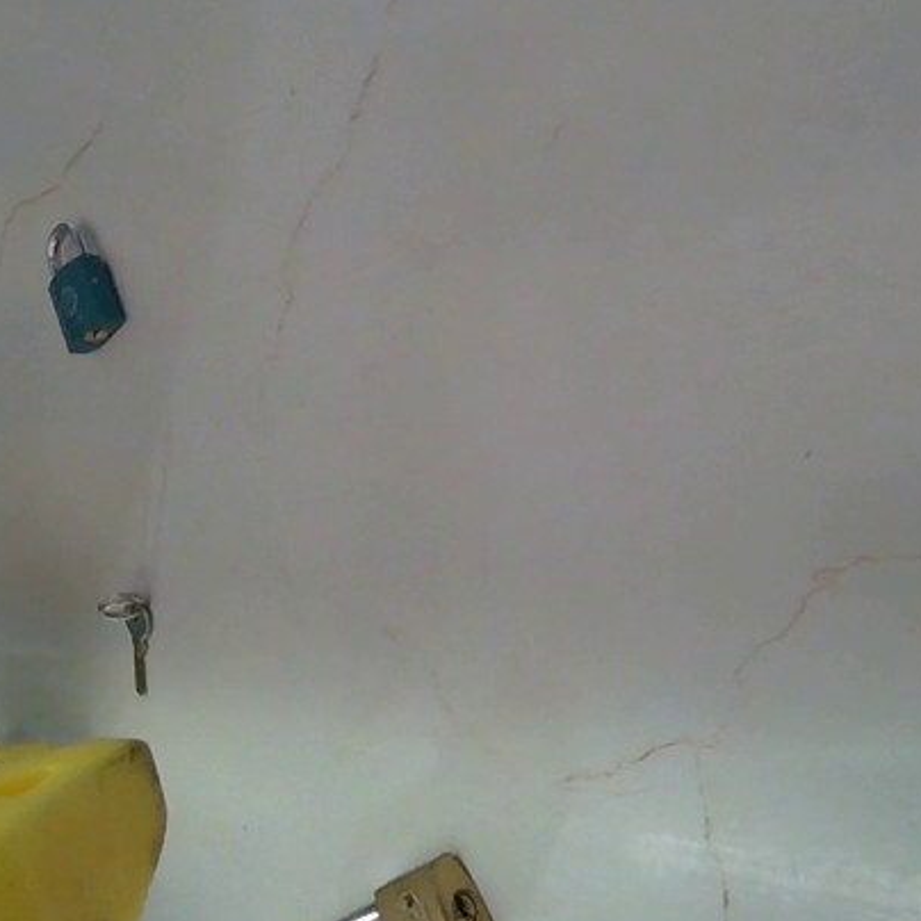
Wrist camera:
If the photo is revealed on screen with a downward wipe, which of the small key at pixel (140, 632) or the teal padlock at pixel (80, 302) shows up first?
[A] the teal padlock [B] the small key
A
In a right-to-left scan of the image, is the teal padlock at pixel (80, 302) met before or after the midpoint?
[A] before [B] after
B
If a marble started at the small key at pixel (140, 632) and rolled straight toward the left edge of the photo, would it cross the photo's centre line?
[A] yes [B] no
B
